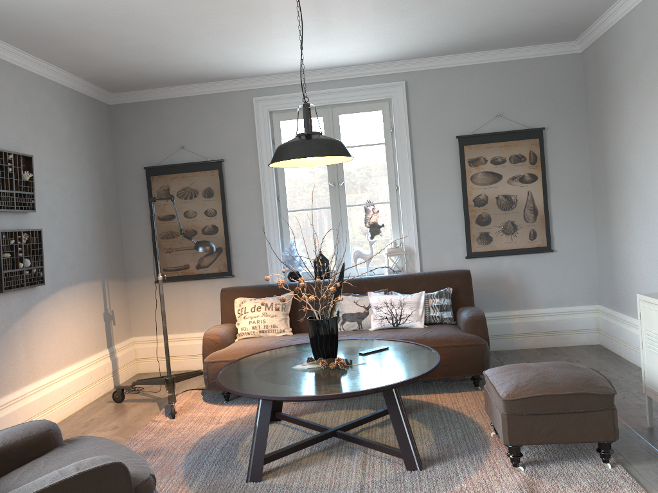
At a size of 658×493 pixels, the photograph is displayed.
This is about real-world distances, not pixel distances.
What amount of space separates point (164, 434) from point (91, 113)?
306 centimetres

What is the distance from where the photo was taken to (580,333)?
521 cm

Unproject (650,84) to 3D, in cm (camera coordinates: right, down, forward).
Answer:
(222, -109, 393)

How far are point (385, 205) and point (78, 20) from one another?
117 inches

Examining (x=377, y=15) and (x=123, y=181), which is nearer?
(x=377, y=15)

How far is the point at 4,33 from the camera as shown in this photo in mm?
3756

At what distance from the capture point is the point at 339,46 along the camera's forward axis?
15.3ft

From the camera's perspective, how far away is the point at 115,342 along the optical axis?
5.31m

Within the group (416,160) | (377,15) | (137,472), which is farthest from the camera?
(416,160)

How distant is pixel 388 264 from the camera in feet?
17.0

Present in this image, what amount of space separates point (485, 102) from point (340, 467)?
361 centimetres

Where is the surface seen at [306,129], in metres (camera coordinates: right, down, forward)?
(-0.13, -0.64, 3.23)

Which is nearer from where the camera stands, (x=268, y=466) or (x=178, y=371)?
(x=268, y=466)

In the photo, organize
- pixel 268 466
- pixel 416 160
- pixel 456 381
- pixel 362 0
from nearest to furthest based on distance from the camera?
pixel 268 466 → pixel 362 0 → pixel 456 381 → pixel 416 160

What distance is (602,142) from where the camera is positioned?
4.85 m

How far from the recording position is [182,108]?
551cm

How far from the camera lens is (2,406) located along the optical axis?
3684 mm

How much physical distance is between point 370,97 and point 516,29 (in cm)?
139

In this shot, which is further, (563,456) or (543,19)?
(543,19)

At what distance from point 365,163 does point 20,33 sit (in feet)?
9.74

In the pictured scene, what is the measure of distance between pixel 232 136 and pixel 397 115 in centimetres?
158

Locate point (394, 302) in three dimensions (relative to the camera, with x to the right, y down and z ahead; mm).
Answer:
(512, 470, 4473)

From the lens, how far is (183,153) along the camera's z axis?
5524 millimetres
